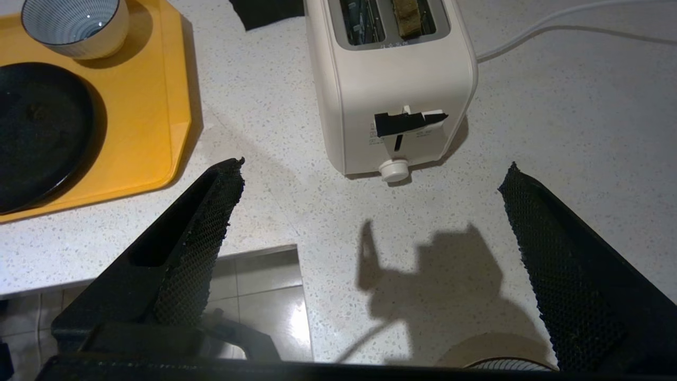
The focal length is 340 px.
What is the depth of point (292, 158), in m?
0.423
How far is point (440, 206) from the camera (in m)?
0.404
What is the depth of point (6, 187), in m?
0.401
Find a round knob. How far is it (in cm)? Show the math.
Location: (394, 170)
Endpoints: (380, 173), (407, 168)
Size in the image = sqrt((407 - 380)**2 + (173 - 168)**2) = 27 px
Physical size ~ 2.9 cm
Distance from the camera = focal length * physical size / size in the image = 340 * 2.9 / 27 = 36.5 cm
